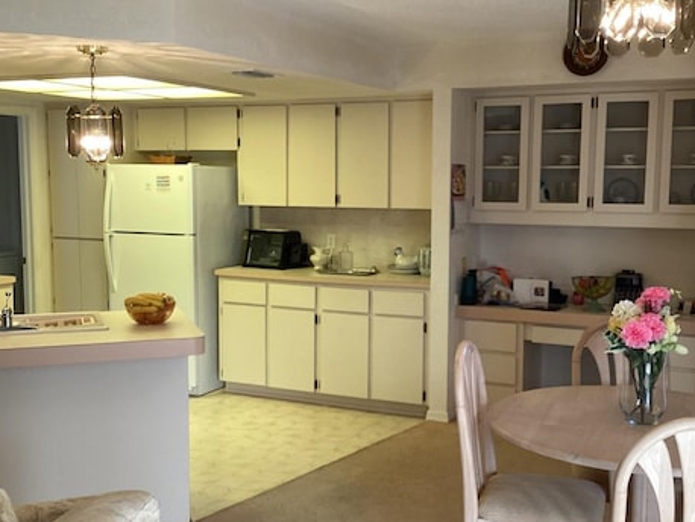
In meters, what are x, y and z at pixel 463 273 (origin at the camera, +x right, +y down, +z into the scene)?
(0.76, 0.08, 5.63)

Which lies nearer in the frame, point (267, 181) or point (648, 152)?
point (648, 152)

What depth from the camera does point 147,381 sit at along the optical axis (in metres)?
3.82

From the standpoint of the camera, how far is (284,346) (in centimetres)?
598

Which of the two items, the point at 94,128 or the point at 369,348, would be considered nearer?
the point at 94,128

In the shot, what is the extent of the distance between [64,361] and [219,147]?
9.79ft

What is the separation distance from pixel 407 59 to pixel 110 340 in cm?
268

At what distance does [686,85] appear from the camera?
4979 millimetres

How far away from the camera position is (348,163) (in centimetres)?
583

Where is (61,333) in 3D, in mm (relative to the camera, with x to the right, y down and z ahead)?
(-1232, 311, 3757)

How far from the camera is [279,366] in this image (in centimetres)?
602

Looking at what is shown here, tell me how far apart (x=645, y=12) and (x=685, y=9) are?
4.9 inches

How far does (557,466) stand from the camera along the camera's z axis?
458cm

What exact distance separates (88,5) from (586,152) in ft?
10.3

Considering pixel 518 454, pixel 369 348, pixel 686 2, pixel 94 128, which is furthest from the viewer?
pixel 369 348

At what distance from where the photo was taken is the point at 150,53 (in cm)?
372

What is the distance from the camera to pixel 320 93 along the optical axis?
5.43m

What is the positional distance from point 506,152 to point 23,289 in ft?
12.3

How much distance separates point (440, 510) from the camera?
4.03m

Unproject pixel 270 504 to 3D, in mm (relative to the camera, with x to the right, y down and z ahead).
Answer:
(-365, 1160, 4126)

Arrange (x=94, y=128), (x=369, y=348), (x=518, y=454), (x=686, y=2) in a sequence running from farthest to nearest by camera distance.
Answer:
(x=369, y=348)
(x=518, y=454)
(x=94, y=128)
(x=686, y=2)

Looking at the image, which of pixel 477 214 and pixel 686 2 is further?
pixel 477 214

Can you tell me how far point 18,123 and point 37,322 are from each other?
9.75 ft
